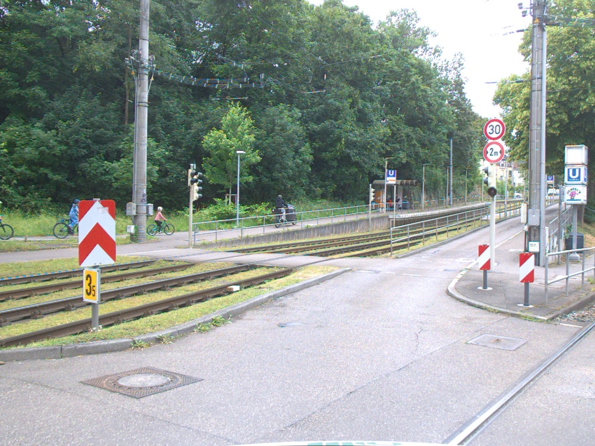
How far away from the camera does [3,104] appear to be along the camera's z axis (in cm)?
3946

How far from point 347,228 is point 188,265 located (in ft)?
70.1

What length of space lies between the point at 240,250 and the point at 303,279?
35.7 feet

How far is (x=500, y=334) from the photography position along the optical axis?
8.17 meters

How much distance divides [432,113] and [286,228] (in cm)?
2947

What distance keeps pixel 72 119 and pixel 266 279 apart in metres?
27.9

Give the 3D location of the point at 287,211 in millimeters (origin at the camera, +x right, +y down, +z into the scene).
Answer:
(-579, -638, 34790)

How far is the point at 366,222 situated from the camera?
41.4m

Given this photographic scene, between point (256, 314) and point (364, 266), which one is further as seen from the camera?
point (364, 266)

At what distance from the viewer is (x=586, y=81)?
1179 inches

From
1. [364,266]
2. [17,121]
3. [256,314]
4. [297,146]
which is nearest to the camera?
[256,314]

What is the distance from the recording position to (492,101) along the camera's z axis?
3659 centimetres

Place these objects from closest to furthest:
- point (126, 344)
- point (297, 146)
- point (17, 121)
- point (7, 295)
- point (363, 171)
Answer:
point (126, 344), point (7, 295), point (17, 121), point (297, 146), point (363, 171)

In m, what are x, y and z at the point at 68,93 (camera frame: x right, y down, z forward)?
(-14.64, -7.90, 39.11)

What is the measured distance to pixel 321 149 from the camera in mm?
49891

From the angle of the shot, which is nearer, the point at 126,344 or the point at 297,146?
the point at 126,344

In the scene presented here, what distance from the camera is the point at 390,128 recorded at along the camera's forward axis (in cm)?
5636

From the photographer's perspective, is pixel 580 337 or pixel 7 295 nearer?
pixel 580 337

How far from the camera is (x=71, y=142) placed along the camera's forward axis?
37578 mm

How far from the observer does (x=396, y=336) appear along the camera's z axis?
26.0ft

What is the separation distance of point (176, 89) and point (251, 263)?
2888 cm

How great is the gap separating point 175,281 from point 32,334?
627 cm

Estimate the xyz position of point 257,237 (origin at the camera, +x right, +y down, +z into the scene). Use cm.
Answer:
(-195, 66, 2907)
